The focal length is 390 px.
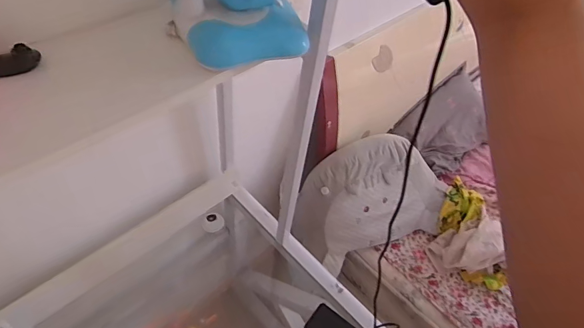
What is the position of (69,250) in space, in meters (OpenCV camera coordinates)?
(-0.450, 0.175, 0.793)

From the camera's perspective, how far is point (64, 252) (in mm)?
789

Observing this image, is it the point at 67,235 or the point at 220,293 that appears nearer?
the point at 67,235

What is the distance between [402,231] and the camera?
4.157ft

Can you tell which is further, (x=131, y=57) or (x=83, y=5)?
(x=131, y=57)

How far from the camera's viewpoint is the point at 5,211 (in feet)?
2.196

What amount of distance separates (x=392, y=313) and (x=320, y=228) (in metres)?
0.364

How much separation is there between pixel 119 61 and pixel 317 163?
72.0 cm

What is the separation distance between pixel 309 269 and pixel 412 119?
0.776m

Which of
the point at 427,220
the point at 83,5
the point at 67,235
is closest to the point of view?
the point at 83,5

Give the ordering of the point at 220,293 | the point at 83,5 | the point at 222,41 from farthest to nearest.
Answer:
the point at 220,293
the point at 83,5
the point at 222,41

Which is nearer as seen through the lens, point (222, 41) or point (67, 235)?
point (222, 41)

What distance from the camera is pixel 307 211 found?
3.928ft

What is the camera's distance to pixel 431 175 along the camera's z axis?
1.313m

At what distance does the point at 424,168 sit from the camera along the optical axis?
1309 mm

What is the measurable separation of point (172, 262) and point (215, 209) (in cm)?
28.4

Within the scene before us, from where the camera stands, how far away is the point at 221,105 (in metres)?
0.846

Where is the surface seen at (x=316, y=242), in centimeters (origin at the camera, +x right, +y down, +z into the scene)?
(7.5, 24.1, 120.7)

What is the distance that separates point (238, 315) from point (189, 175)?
0.712 m

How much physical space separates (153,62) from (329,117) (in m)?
0.644

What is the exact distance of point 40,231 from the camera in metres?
0.730

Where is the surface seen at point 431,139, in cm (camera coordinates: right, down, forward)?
(50.8, -8.8, 142.5)

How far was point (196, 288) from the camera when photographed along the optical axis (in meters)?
1.336
